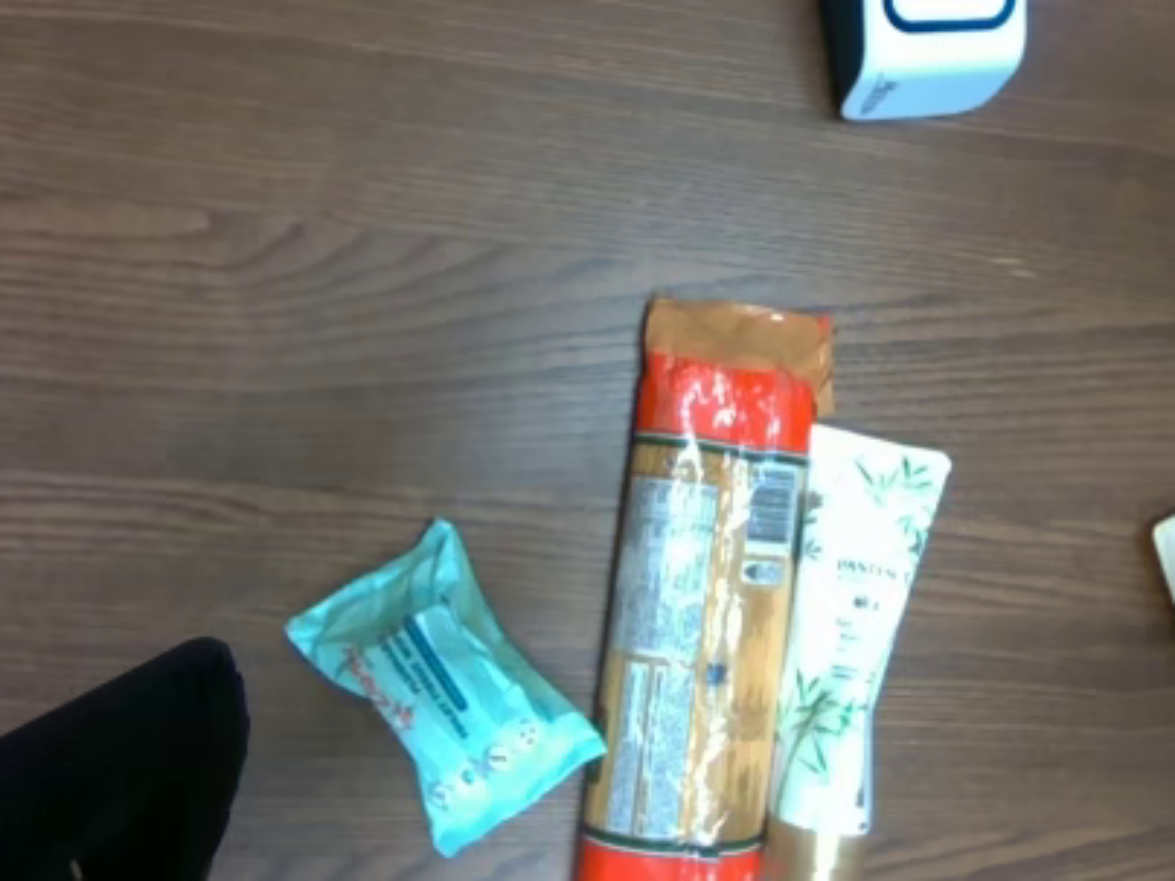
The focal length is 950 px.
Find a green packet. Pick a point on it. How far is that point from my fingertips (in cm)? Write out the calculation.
Where the fingertips would meet: pixel (720, 695), depth ~ 9.5 cm
Green packet: pixel (405, 638), depth ~ 40.4 cm
Forward = object depth - fingertip depth = 40.4 - 9.5 = 30.9 cm
Right of the fingertips ~ -13.8 cm
Down from the fingertips ~ 8.5 cm
Straight-line distance = sqrt(forward**2 + right**2 + down**2) = sqrt(30.9**2 + (-13.8)**2 + 8.5**2) = 34.9 cm
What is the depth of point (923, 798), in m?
0.489
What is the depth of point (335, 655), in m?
0.408
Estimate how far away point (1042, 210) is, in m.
0.543
